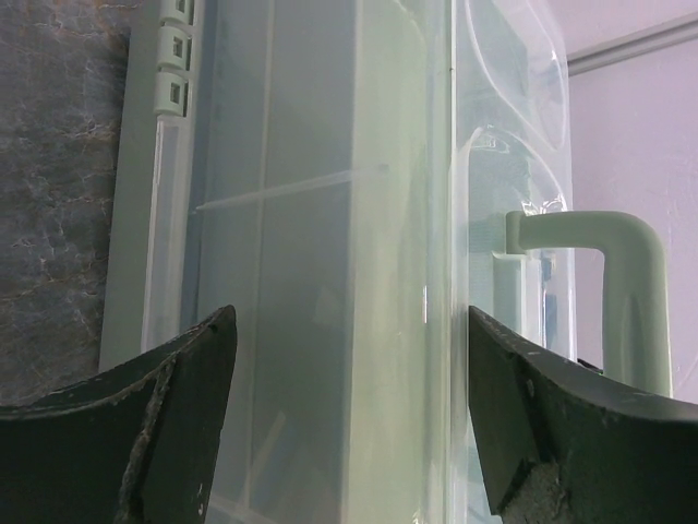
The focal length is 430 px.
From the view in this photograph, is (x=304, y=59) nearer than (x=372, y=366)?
No

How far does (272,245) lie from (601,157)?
73.0cm

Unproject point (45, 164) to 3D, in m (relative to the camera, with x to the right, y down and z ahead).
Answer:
(-0.170, -0.054, 0.232)

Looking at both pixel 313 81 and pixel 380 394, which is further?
pixel 313 81

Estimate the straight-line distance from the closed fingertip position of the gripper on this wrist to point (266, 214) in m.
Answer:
0.05

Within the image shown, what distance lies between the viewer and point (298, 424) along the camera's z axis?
13.6 cm

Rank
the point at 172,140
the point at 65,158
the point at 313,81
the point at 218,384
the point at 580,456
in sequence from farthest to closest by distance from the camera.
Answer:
the point at 65,158
the point at 172,140
the point at 313,81
the point at 218,384
the point at 580,456

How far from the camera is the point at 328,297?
136 millimetres

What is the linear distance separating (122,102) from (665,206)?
2.471 feet

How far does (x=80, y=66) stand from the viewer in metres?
0.25

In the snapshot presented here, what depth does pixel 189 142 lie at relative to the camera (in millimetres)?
209

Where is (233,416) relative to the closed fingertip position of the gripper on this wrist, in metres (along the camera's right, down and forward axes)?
(-0.042, 0.035, 0.003)

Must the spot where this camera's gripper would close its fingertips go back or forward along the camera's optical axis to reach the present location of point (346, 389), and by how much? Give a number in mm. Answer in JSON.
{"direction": "back", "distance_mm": 21}

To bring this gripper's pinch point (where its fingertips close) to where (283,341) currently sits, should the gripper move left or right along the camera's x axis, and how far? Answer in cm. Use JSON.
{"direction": "left", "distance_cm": 2.3}

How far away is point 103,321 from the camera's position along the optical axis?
0.24 meters

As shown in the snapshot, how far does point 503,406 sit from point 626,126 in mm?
752

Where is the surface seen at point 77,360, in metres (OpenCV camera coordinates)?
(-0.157, 0.055, 0.239)

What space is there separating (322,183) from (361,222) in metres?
0.02

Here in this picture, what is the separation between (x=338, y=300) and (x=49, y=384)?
193mm

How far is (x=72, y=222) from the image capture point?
0.24 m

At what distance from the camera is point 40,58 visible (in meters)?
0.23

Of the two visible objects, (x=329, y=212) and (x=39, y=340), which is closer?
(x=329, y=212)

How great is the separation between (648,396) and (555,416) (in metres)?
0.02

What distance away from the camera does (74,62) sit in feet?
0.81

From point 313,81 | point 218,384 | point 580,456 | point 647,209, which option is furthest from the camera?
point 647,209

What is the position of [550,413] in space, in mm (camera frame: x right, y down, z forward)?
(37, 28, 80)

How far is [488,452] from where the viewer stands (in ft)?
0.38
